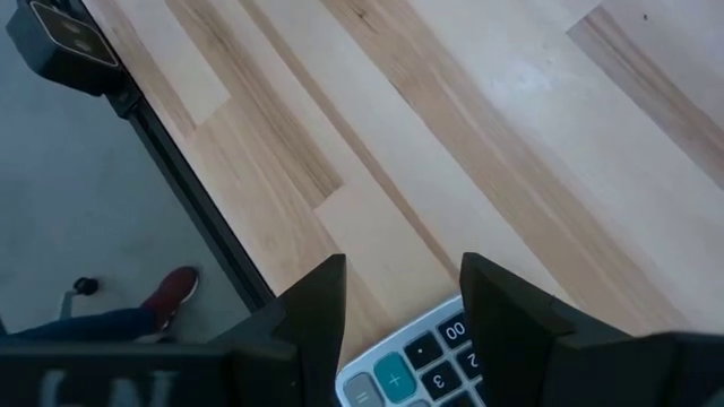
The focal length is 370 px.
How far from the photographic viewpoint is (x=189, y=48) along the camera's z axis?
0.865 ft

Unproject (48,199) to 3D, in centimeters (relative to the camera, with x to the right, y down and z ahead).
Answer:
(-124.2, -2.0, 141.9)

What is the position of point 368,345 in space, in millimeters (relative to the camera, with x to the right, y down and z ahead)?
(2, 85, 221)

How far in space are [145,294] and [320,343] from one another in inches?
57.44

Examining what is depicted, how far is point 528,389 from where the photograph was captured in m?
0.068

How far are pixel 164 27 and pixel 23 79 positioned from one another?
1.779 meters

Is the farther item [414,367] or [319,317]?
[414,367]

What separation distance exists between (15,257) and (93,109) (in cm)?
68.2

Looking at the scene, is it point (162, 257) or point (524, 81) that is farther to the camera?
point (162, 257)

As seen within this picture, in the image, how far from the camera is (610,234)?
0.191m

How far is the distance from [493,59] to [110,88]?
26.8 cm

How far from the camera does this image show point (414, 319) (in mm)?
214

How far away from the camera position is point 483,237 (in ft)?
0.680

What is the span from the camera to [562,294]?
196mm

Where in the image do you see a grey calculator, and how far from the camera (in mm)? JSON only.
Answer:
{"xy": [413, 361], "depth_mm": 198}

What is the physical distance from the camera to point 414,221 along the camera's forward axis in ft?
0.713

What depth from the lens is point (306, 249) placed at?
234mm
